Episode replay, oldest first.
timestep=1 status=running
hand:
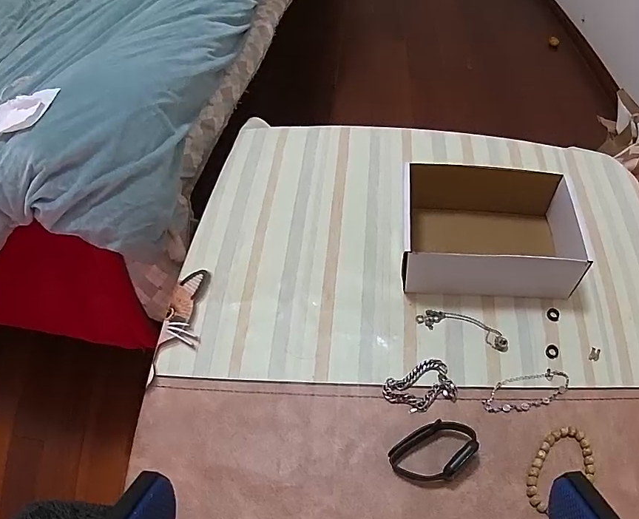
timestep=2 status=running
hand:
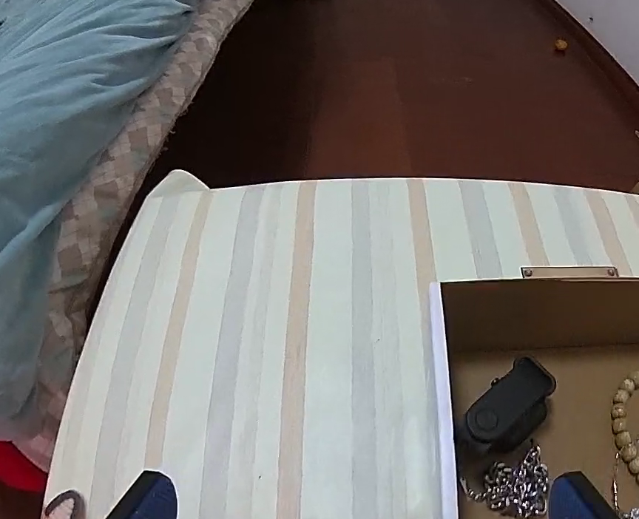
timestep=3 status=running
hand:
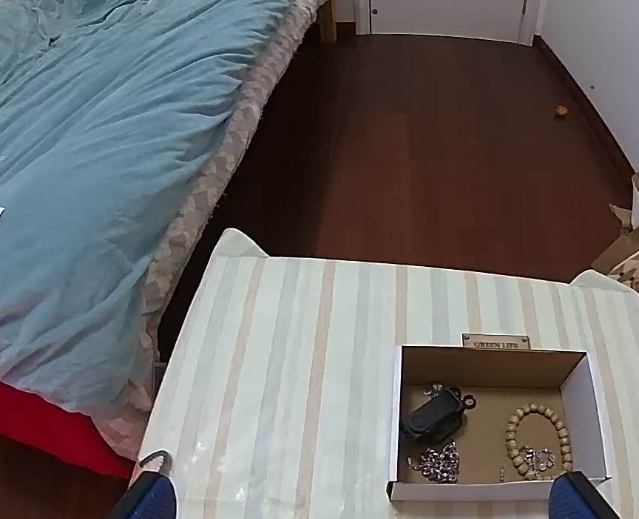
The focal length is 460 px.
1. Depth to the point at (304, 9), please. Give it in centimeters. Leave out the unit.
132.1
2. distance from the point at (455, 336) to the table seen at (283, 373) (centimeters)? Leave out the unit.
18.6
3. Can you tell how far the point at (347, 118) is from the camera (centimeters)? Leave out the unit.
163.6
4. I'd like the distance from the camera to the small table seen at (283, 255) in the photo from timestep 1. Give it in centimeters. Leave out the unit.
50.8
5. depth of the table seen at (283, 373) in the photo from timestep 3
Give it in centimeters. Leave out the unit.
45.2
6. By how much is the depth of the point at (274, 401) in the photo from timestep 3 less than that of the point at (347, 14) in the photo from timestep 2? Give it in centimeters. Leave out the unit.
131.2
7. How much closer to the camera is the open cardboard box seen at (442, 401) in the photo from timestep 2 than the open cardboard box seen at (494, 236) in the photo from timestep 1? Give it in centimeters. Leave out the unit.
32.2
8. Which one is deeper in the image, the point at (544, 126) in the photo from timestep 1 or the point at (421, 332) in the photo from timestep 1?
point at (544, 126) in the photo from timestep 1
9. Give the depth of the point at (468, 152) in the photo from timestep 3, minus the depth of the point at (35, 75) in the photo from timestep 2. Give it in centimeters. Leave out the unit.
108.5
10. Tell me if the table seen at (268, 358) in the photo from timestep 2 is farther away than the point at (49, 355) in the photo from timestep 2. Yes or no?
No
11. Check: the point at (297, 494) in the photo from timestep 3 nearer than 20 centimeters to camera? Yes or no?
No
